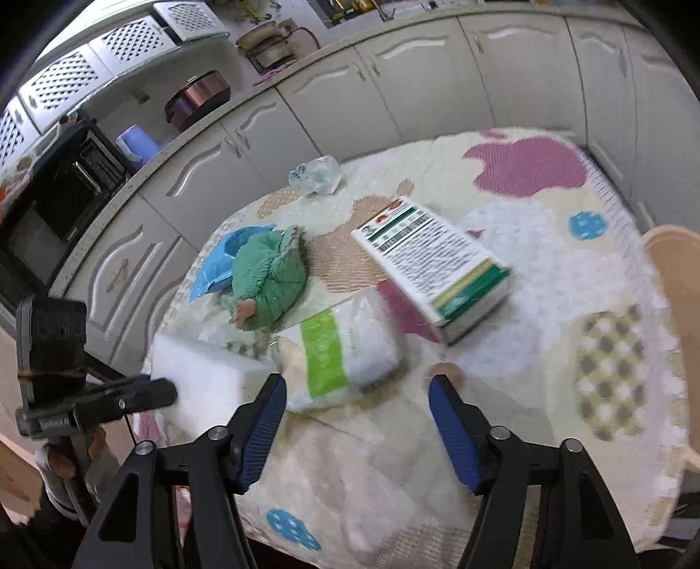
Please report the distance between the lens and the point at x=434, y=346. (in centimetres) Return JSON.
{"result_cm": 14.4}
Please report the distance between the lens and the point at x=195, y=380. (in centimetres) Return JSON.
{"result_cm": 13.2}
Please report the distance between the lens and the point at x=227, y=98. (in centimetres) Return JSON.
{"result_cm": 84.1}
Please report the distance between the lens and the point at x=315, y=381. (in centimetres) Return JSON.
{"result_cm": 14.2}
Please report the distance between the lens and the point at x=221, y=338. (in centimetres) Return JSON.
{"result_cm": 24.9}
Please report the distance between the lens and the point at x=479, y=444. (in centimetres) Return JSON.
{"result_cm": 6.8}
Range to the point at x=140, y=242? (in centimetres) Return JSON.
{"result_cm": 59.2}
What distance separates the point at x=227, y=98 from the point at x=479, y=444? (in centimetres) Return JSON.
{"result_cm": 140.1}
